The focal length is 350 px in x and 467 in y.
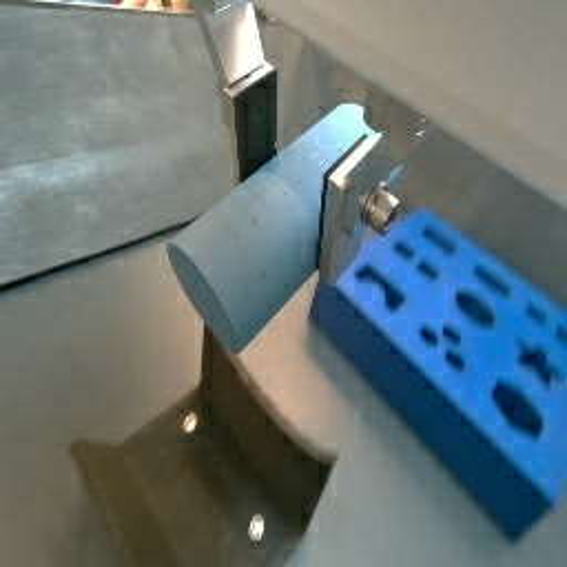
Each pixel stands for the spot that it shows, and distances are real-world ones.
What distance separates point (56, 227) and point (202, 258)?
0.299 m

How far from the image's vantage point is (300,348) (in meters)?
0.348

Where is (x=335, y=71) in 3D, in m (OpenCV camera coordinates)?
(0.104, -0.284, 0.616)

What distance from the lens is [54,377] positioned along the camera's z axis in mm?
272

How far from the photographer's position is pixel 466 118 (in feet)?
0.212

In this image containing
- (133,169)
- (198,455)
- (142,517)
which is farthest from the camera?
(133,169)

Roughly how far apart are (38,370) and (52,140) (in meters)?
0.180

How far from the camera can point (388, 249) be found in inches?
15.79

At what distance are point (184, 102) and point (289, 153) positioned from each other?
360mm

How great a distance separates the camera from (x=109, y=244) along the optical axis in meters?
0.367

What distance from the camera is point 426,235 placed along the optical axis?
0.459 meters

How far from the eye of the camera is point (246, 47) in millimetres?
126

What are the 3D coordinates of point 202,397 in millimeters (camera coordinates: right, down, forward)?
(-61, 70, 282)

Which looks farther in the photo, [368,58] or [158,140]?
[158,140]

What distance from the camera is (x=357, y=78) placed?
0.596 meters

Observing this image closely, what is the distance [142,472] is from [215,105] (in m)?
0.371

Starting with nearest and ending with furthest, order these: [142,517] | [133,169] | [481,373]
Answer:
[142,517] < [481,373] < [133,169]

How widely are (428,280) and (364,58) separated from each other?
34.0 cm

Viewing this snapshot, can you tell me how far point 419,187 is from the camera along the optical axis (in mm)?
550

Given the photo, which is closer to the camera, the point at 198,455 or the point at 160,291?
the point at 198,455

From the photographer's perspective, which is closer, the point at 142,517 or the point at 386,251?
the point at 142,517

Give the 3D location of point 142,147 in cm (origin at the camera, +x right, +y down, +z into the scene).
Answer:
(-15.8, -12.0, 40.4)

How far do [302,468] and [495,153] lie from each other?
0.186 m
